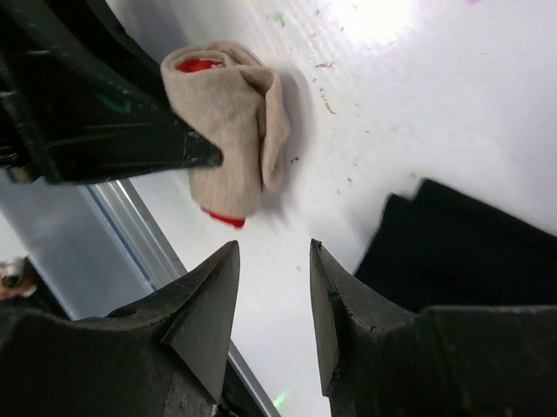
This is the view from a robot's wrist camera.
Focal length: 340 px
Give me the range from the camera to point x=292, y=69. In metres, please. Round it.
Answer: 0.16
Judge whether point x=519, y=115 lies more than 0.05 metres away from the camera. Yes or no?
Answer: yes
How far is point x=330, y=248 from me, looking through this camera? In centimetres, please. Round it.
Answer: 20
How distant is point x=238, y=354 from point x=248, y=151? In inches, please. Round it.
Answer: 9
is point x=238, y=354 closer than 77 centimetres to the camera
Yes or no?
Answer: yes
